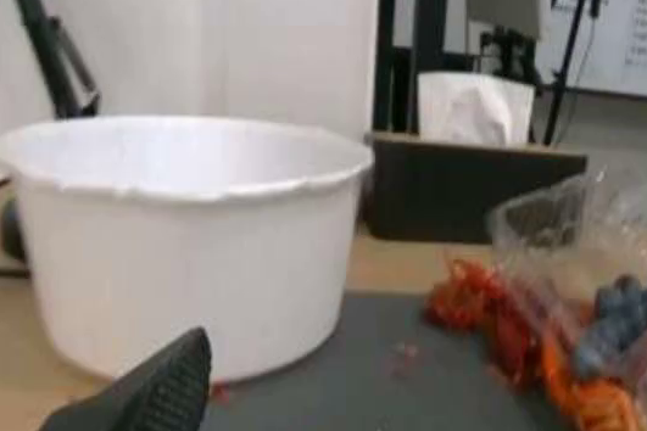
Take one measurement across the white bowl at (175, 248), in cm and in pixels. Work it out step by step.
Real size ≈ 17.9 cm
Edges: (26, 245), (349, 252)
Size in the image = √((349 − 26)² + (252 − 245)²) = 323 px
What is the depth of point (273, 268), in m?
0.324
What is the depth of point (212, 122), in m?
0.491
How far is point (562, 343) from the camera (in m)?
0.329
